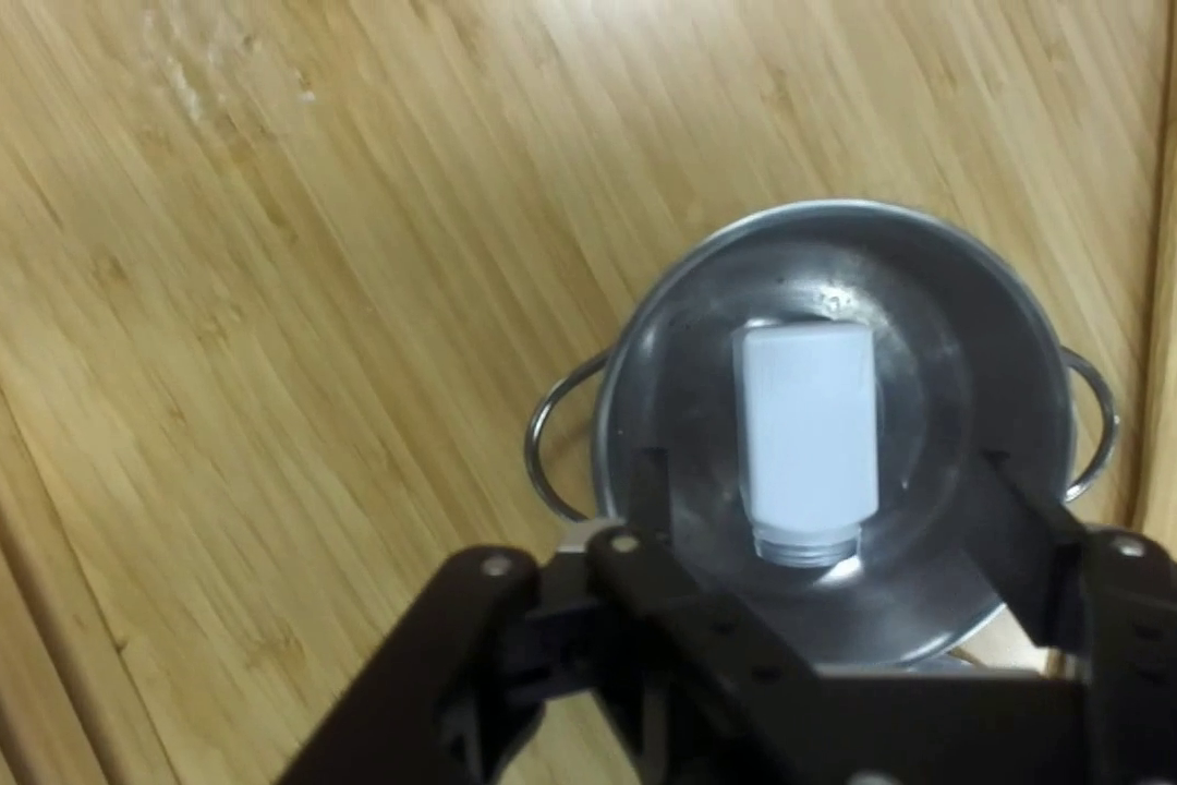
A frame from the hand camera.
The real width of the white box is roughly 0.034 m.
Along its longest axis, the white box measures 0.065 m.
